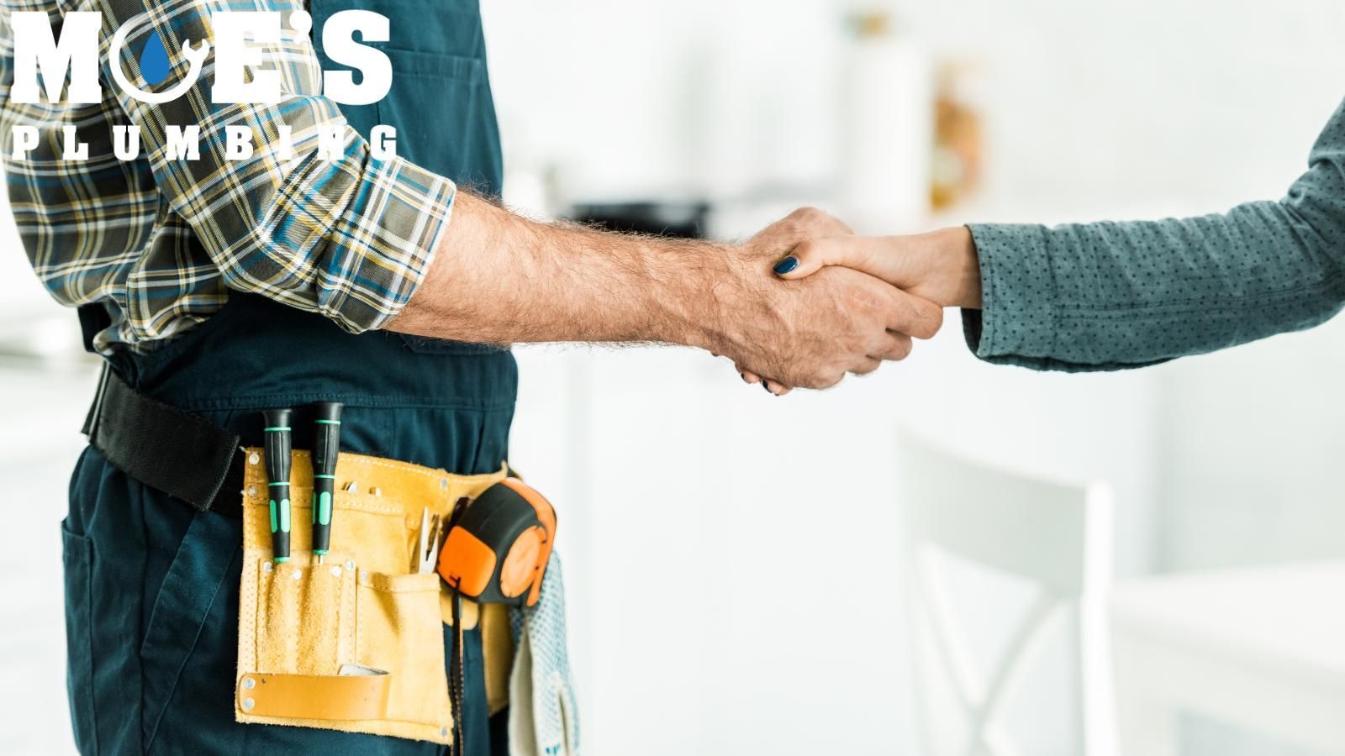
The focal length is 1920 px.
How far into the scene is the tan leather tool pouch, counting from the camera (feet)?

Approximately 5.1 ft

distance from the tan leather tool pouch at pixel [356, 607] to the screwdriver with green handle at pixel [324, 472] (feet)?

Approximately 0.4 ft

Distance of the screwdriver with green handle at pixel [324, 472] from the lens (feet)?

Approximately 5.0 ft

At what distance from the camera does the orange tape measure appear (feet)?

Approximately 5.3 ft

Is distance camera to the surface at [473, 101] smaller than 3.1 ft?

No

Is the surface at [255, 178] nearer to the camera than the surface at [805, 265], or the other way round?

The surface at [255, 178]

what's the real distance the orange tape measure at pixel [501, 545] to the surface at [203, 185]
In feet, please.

Approximately 1.3 ft

